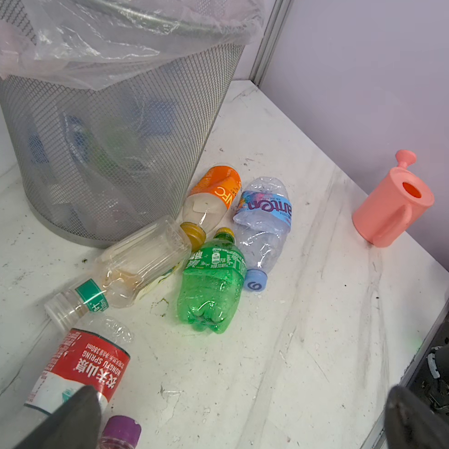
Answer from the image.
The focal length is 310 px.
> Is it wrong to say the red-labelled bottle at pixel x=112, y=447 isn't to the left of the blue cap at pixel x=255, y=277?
yes
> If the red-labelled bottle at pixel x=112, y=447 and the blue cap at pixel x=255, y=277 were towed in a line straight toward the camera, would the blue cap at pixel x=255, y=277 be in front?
no
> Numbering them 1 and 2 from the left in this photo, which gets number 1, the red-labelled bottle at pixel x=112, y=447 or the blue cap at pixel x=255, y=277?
the red-labelled bottle
